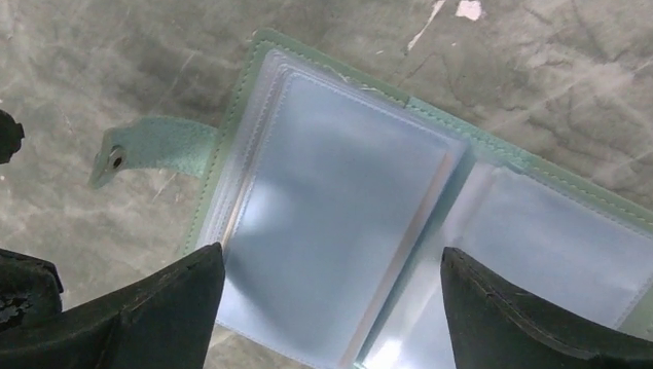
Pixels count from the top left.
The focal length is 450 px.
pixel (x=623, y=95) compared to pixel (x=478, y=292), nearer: pixel (x=478, y=292)
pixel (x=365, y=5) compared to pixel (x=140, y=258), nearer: pixel (x=365, y=5)
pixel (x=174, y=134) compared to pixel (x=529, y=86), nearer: pixel (x=529, y=86)
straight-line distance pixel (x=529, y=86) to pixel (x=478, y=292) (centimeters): 7.0
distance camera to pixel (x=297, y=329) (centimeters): 15.6
